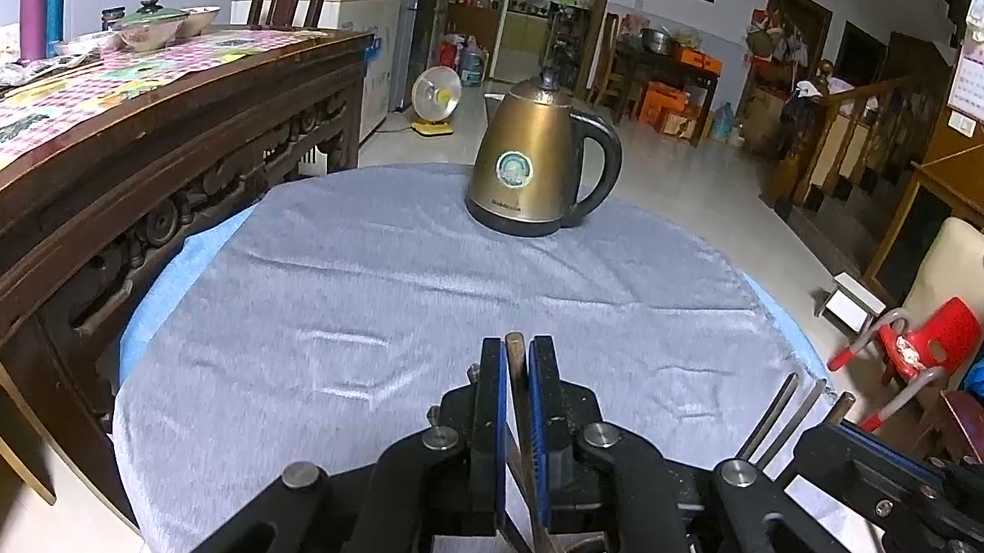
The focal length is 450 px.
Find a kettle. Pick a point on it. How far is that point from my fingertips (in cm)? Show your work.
Where the fingertips would meet: at (508, 351), depth: about 13.1 cm
Kettle: at (528, 168), depth: about 61.1 cm
Forward = object depth - fingertip depth = 61.1 - 13.1 = 48.0 cm
Right of the fingertips: about 2.7 cm
Down from the fingertips: about -12.8 cm
Straight-line distance = sqrt(forward^2 + right^2 + down^2) = sqrt(48.0^2 + 2.7^2 + (-12.8)^2) = 49.8 cm
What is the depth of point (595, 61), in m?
4.449
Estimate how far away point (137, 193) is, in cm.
34.5
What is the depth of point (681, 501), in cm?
6.4
